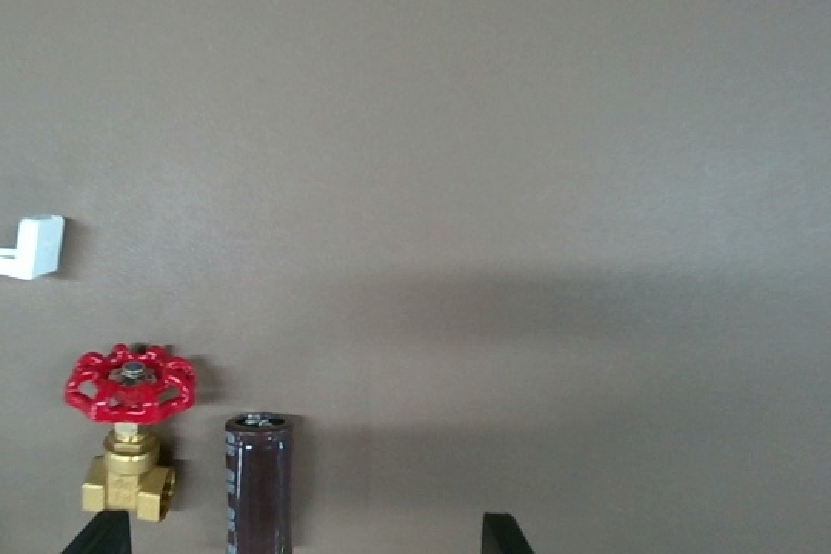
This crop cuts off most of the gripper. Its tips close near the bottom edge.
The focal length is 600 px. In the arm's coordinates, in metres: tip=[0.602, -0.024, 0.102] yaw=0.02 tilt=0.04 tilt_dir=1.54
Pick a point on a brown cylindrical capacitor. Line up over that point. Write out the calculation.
Brown cylindrical capacitor: pixel (257, 437)
Where the gripper would land: (321, 443)
Gap right in the picture ≈ -0.025 m
Gap up in the picture ≈ 0.010 m
Picture right, in the arm's axes = (cos(yaw), sin(yaw)) = (cos(0.02), sin(0.02)) = (1.000, 0.020)
Picture up, in the arm's axes = (-sin(yaw), cos(yaw)) = (-0.020, 1.000)
Move = gap right × picture right + gap up × picture up = -0.025 × (1.000, 0.020) + 0.010 × (-0.020, 1.000) = (-0.025, 0.009) m
Target = tip + move = (0.602, -0.024) + (-0.025, 0.009) = (0.577, -0.015) m
Length of the move = √((-0.025)² + 0.009²) = 0.027 m
Lined up before the move (within 0.02 m)? 0.027 ≥ 0.02, so no
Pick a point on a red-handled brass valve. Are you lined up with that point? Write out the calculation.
Red-handled brass valve: pixel (131, 390)
Where the gripper would land: (321, 443)
Gap right in the picture ≈ -0.071 m
Gap up in the picture ≈ 0.033 m
Picture right, in the arm's axes = (cos(yaw), sin(yaw)) = (cos(0.02), sin(0.02)) = (1.000, 0.020)
Picture up, in the arm's axes = (-sin(yaw), cos(yaw)) = (-0.020, 1.000)
Move = gap right × picture right + gap up × picture up = -0.071 × (1.000, 0.020) + 0.033 × (-0.020, 1.000) = (-0.072, 0.032) m
Target = tip + move = (0.602, -0.024) + (-0.072, 0.032) = (0.530, 0.008) m
Length of the move = √((-0.072)² + 0.032²) = 0.079 m
Lined up (within 0.02 m)? 0.079 ≥ 0.02, so no
